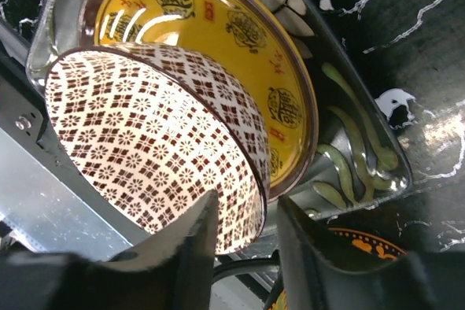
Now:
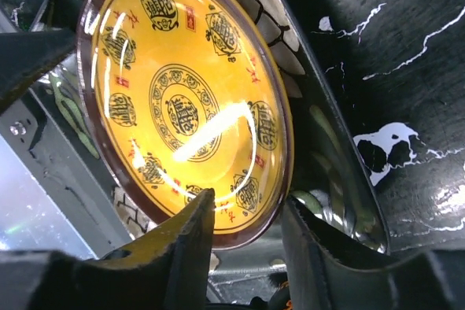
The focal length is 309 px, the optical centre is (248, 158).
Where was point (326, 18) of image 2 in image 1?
out of view
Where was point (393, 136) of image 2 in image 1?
[393, 101]
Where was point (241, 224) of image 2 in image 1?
hidden
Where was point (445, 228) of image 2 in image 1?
[440, 175]
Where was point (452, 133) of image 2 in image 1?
[444, 94]
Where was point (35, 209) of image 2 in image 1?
[50, 196]
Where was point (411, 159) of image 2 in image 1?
[410, 120]
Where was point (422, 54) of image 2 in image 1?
[418, 27]
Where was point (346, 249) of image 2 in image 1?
on the gripper
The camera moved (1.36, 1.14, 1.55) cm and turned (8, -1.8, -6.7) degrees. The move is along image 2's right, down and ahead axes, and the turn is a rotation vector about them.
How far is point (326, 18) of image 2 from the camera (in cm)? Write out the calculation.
Match in image 1: out of view, so can't triangulate
Depth ≈ 12.6 cm
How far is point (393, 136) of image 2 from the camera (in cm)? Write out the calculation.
Match in image 1: (393, 101)
Lens distortion: small
Corrected for the turn = (393, 101) rotated by (-8, 1.8, 6.7) degrees = (406, 162)
Shift in y = 162 - 136 = 26 px
Pixels from centre = 162 - 158 = 4 px
Depth = (focal length * move down - pixels from centre * move ahead) / shift = (309 * 1.14 - 4 * 1.55) / 26 = (352.26 - 6.2) / 26 = 346.06 / 26 = 13.3 cm
